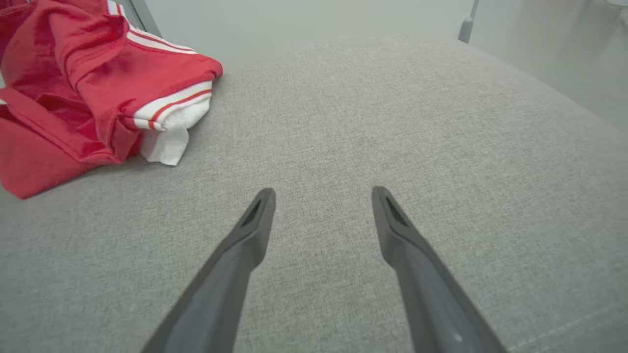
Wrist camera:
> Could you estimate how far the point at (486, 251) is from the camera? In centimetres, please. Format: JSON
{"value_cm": 14.8}
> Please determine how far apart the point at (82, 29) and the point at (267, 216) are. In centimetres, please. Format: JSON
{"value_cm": 26.6}
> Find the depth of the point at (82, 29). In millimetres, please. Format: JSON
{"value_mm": 206}
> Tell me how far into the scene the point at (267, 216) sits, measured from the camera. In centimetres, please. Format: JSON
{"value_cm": 9.4}
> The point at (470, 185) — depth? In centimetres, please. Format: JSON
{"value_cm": 17.5}
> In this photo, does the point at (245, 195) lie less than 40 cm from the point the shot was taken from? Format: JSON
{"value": true}
